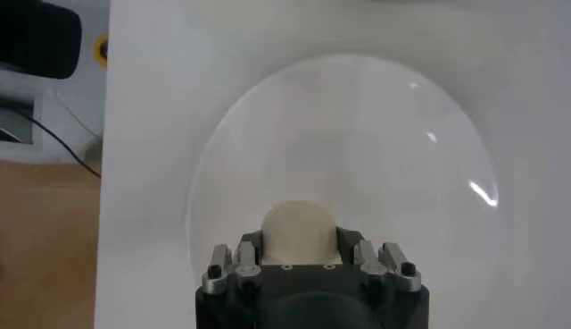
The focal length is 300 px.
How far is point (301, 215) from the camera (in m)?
0.229
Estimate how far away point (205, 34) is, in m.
0.285
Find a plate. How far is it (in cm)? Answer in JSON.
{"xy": [357, 134], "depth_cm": 30.5}
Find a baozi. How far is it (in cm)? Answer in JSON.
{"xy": [299, 222], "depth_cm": 22.8}
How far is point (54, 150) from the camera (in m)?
0.786
